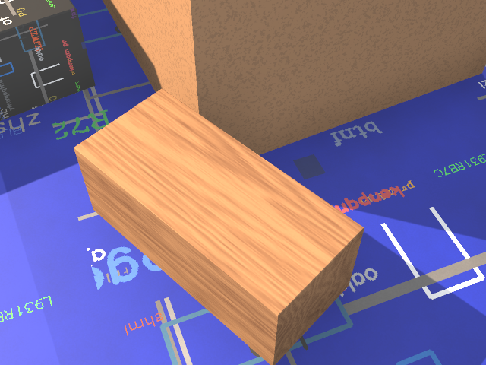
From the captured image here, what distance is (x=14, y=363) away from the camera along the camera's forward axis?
0.275 meters

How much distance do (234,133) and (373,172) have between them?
0.084 metres

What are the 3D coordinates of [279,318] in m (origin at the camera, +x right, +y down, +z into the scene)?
(0.014, 0.053, 0.238)

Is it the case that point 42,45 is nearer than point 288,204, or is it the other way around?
point 288,204

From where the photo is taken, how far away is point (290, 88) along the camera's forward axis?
32.5 cm

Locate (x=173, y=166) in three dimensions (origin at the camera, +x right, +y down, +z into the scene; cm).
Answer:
(-3.2, -0.8, 28.2)

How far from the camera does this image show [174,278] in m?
0.299

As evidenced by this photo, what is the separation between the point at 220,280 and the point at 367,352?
0.259 feet

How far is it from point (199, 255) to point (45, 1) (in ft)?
0.620

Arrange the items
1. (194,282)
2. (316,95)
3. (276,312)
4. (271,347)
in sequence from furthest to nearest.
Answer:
(316,95) → (194,282) → (271,347) → (276,312)

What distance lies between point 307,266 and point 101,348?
10.5 cm

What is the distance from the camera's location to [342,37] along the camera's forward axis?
0.314 metres

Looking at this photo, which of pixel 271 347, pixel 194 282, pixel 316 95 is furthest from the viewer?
pixel 316 95

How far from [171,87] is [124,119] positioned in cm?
5.0

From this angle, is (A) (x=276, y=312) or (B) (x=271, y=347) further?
(B) (x=271, y=347)

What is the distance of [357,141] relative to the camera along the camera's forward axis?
1.186 ft

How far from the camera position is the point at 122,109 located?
37.8 cm

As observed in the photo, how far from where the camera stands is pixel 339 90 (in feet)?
1.131

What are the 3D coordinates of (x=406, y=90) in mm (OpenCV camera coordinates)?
(101, -57, 375)

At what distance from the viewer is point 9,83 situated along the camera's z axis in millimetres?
356

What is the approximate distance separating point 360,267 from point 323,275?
59mm

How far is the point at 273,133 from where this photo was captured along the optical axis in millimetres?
346
